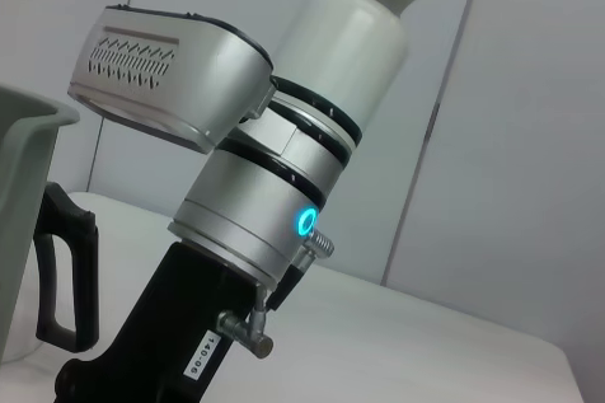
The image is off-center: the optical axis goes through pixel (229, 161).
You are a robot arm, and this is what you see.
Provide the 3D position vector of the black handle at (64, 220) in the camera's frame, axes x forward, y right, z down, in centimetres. 48.7, -10.4, 3.6
